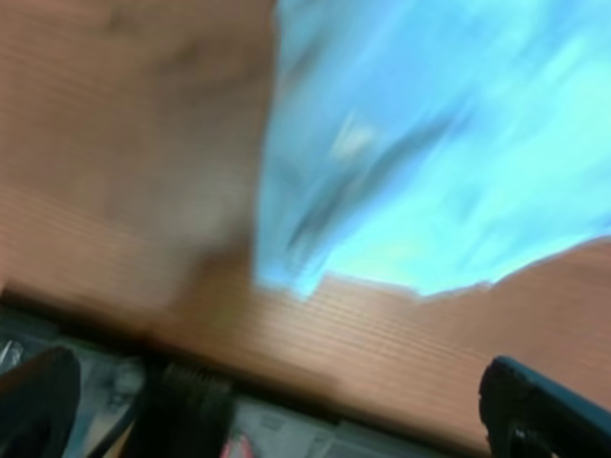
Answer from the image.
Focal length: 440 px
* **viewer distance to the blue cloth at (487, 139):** 21 cm
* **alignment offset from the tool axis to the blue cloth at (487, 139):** 10 cm right; 2 cm up
